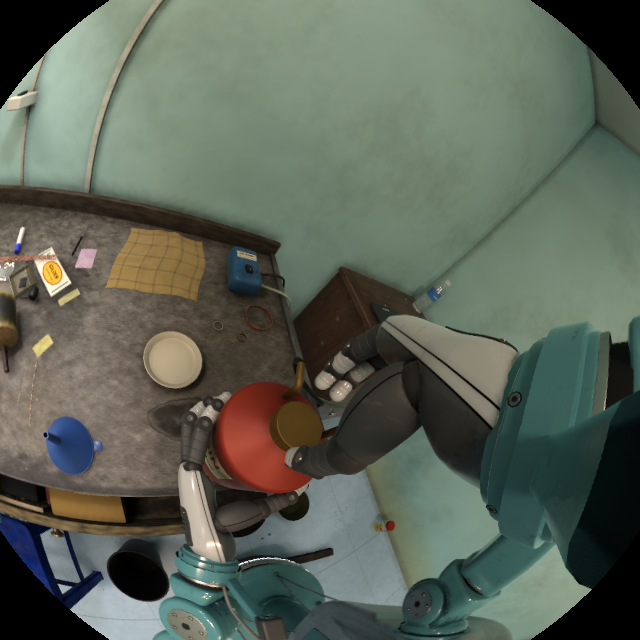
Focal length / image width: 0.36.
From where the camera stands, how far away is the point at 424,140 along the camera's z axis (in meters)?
0.47

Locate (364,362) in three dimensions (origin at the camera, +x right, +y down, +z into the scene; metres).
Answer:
(0.036, 0.035, 0.183)

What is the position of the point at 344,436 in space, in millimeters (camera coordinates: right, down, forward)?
(10, 48, 87)

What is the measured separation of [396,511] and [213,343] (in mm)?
1470

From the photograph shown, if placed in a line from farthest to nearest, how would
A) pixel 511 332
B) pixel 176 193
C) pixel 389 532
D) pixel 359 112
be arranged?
pixel 389 532, pixel 511 332, pixel 176 193, pixel 359 112

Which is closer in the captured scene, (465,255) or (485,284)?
(485,284)

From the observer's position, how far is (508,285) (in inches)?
32.13

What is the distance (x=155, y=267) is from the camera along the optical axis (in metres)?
0.39

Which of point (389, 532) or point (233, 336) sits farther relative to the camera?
point (389, 532)

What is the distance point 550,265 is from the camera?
0.65 m

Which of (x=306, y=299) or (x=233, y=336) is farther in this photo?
(x=306, y=299)

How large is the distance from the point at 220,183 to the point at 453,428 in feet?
1.99

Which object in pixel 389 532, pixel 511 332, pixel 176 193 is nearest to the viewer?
pixel 176 193

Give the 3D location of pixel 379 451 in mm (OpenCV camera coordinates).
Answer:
(24, 53, 80)

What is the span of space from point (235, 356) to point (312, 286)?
544 mm

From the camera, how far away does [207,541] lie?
112mm

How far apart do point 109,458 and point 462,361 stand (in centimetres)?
37.9

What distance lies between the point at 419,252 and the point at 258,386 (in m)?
0.90

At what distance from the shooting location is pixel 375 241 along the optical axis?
0.78 m

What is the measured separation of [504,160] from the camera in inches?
20.94

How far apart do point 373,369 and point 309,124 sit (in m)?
0.53

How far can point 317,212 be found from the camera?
617 millimetres

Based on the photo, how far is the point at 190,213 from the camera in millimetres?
487
